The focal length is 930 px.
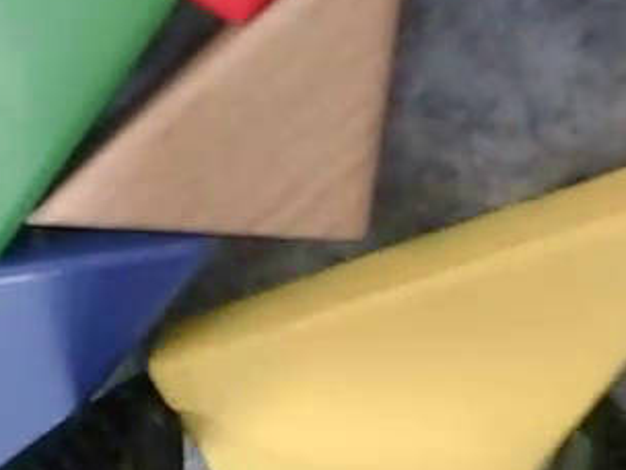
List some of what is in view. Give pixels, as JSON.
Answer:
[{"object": "yellow triangle", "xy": [412, 396]}]

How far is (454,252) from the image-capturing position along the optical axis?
103 millimetres

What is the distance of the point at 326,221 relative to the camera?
0.102 m

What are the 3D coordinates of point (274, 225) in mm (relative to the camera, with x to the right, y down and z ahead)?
(-4, -1, 102)

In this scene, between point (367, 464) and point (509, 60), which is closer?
point (509, 60)

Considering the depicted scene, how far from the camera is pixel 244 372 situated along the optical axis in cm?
11.2

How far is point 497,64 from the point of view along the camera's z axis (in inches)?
3.82

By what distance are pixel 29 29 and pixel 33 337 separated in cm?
3.5

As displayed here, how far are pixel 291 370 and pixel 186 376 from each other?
0.042 feet

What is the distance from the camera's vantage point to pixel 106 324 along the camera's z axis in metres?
0.104

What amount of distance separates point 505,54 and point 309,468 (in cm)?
5.7

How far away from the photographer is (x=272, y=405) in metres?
0.114

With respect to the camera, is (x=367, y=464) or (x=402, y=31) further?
(x=367, y=464)

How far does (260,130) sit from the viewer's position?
0.095 metres

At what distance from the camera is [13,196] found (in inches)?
3.82

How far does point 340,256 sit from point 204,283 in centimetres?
1.7

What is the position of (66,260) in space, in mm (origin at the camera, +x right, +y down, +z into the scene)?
(-27, 3, 100)
